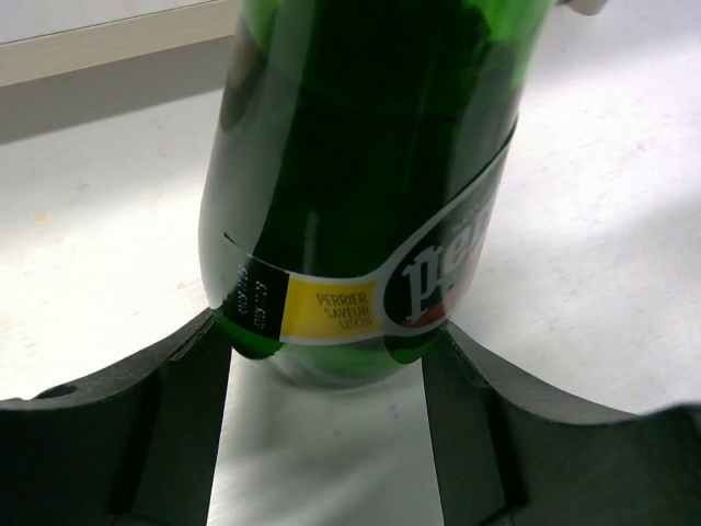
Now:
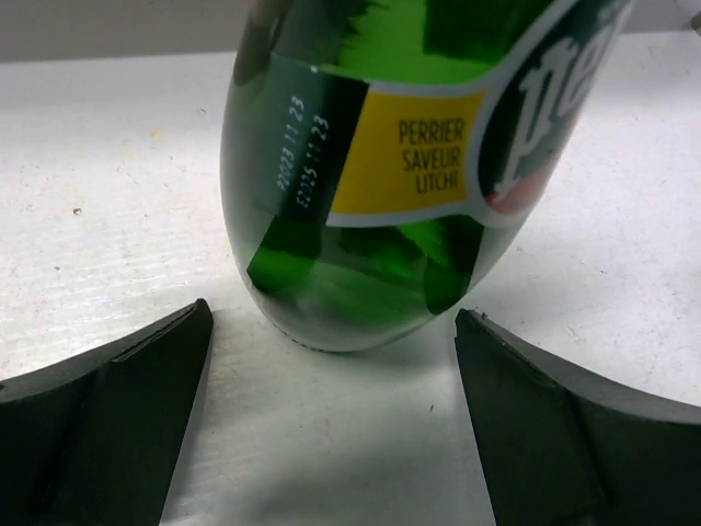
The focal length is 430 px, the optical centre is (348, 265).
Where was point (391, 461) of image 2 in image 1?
[305, 490]
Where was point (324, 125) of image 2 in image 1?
moved
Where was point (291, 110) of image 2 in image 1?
moved
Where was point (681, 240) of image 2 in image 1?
[567, 223]
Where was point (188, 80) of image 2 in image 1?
[68, 159]
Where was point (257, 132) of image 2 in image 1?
moved
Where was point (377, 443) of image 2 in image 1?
[290, 476]
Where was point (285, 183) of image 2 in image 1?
moved
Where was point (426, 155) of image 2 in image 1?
moved
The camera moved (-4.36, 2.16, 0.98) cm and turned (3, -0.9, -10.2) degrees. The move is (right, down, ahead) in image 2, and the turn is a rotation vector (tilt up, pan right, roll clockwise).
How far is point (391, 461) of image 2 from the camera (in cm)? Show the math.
In image 1: (305, 490)
Lens distortion: small
Without the rotation = (305, 490) rotated by (-3, 0.9, 10.2) degrees = (268, 508)
Disparity in x = 268 − 391 = -123 px
Pixels from centre = 268 − 348 = -80 px
Depth = (focal length × move right − pixels from centre × move ahead) / disparity = (430 × (-4.36) − (-80) × 0.98) / (-123) = (-1874.8 − (-78.4)) / (-123) = -1796.4 / (-123) = 14.6 cm
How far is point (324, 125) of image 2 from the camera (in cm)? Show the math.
In image 1: it moved, so can't triangulate
Depth ≈ 7.0 cm
